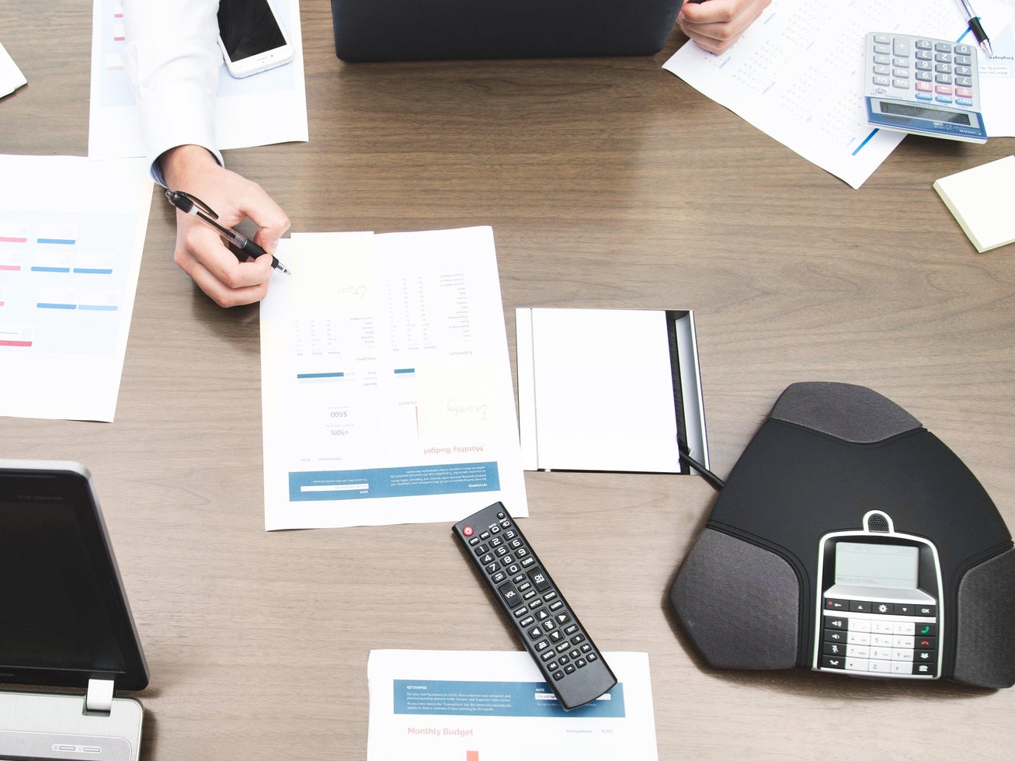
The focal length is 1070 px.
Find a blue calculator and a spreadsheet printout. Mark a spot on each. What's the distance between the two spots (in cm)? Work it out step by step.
Blue calculator: at (922, 87), depth ≈ 101.0 cm
Spreadsheet printout: at (386, 380), depth ≈ 90.9 cm
Offset across the image ≈ 58.3 cm
Depth offset = 101.0 − 90.9 = 10.1 cm
Straight-line distance = √(offset across the image² + depth offset²) = √(58.3² + 10.1²) = 59.2 cm
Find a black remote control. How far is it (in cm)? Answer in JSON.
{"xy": [535, 607], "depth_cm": 81.7}
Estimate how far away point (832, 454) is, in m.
0.845
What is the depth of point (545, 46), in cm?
102.9
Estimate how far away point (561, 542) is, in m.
0.849
